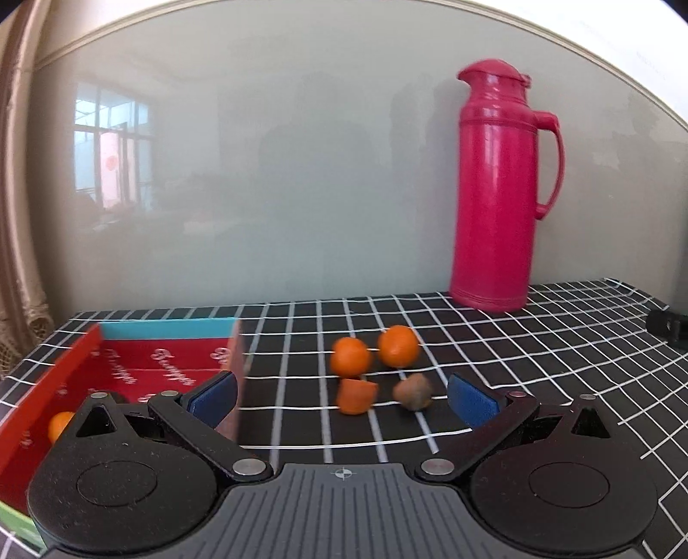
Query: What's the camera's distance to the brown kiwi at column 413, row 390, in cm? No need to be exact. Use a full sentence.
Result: The distance from the camera to the brown kiwi at column 413, row 390 is 25 centimeters.
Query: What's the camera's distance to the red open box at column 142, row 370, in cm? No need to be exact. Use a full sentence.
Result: The distance from the camera to the red open box at column 142, row 370 is 29 centimeters.
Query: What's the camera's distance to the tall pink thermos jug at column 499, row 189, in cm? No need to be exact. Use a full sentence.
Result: The distance from the camera to the tall pink thermos jug at column 499, row 189 is 39 centimeters.
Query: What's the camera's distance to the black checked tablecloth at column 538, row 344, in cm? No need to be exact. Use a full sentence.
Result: The distance from the camera to the black checked tablecloth at column 538, row 344 is 35 centimeters.
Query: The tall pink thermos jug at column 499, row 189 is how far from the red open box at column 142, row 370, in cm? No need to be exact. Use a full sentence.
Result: distance from the red open box at column 142, row 370 to the tall pink thermos jug at column 499, row 189 is roughly 50 centimeters
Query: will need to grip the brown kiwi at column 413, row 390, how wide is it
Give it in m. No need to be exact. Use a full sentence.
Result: The estimated width of the brown kiwi at column 413, row 390 is 0.03 meters.
